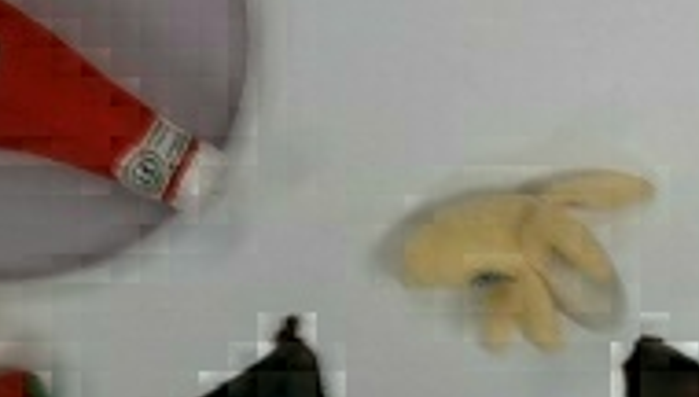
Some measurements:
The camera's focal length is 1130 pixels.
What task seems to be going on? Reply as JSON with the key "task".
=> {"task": "possibly picking up the yellow object with the gripper"}
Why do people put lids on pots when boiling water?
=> A lid traps heat and steam, so the water boils faster and uses less energy.
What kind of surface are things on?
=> They are on a plain, pale grey or white surface.
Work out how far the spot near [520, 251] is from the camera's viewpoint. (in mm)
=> ~591 millimetres.
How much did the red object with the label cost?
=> The photo doesn't show its price, so I can't tell.
